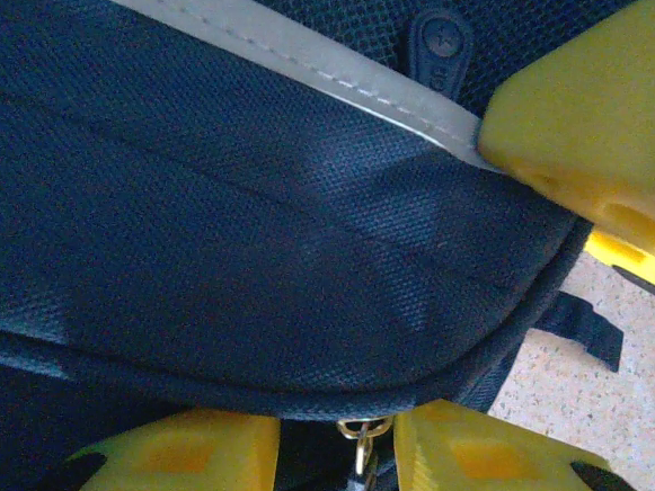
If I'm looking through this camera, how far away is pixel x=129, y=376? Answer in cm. 7.2 cm
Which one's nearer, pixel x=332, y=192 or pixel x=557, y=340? Pixel x=332, y=192
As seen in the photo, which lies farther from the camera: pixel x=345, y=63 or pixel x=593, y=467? Pixel x=345, y=63
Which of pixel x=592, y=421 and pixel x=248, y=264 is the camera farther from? Pixel x=592, y=421
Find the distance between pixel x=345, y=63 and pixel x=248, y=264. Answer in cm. 4.1 cm
